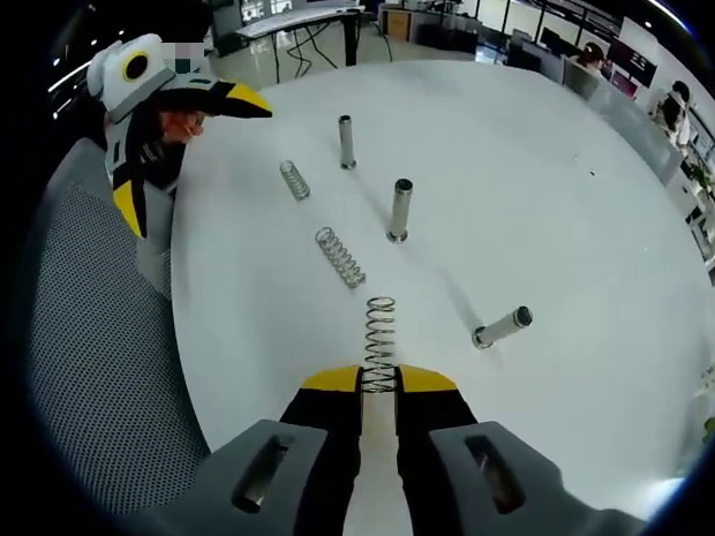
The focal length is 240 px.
> Which has the lower depth value, pixel (392, 155) or pixel (383, 108)?
Pixel (392, 155) is closer.
> Tell me how far into the scene pixel (226, 173) sits, measured from the camera. Give it in centimeters.
Its depth is about 25.8 cm.
> At what distance from the camera does pixel (541, 234) appear? Give it in centimeters.
It's 19.1 cm away.
> Let me know the depth of pixel (265, 244). Give it in centimeters.
Estimated at 20.2 cm.
> Which one is farther, camera-wise: pixel (311, 278) or pixel (475, 108)?
Probably pixel (475, 108).
> Any idea how far pixel (475, 108) is from pixel (541, 234)? Give it in centimeters.
Roughly 26.4 cm.
> How far apart, point to point, are pixel (383, 108) and pixel (226, 173)? Give it in centimeters.
Somewhere around 23.7 cm.
